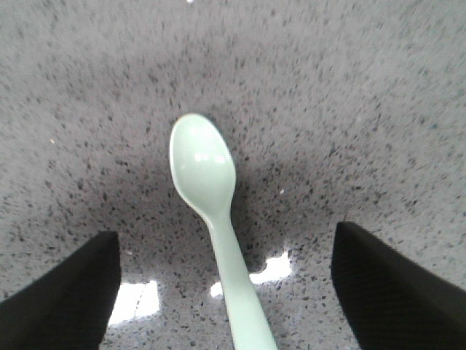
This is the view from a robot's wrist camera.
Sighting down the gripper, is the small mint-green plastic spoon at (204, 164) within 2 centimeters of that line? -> Yes
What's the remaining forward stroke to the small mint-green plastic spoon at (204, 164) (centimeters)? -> 8.3
